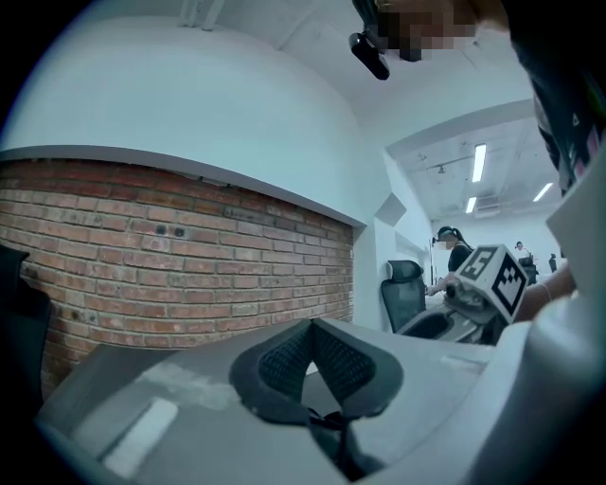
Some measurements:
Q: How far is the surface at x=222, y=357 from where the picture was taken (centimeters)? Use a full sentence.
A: Relative to the camera, the surface at x=222, y=357 sits at a depth of 5.5cm.
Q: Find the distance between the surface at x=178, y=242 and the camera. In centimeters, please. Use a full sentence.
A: Measured from the camera, the surface at x=178, y=242 is 41.8cm away.
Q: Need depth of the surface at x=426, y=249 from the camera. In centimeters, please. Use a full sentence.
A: The camera sees the surface at x=426, y=249 at a depth of 254.4cm.
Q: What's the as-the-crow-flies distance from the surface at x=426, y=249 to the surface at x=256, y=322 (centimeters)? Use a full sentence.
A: The distance separating the surface at x=426, y=249 and the surface at x=256, y=322 is roughly 345.4cm.
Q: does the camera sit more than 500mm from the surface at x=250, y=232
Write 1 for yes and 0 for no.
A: 1
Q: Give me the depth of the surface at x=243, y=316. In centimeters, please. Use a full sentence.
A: The range from the camera to the surface at x=243, y=316 is 52.7cm.
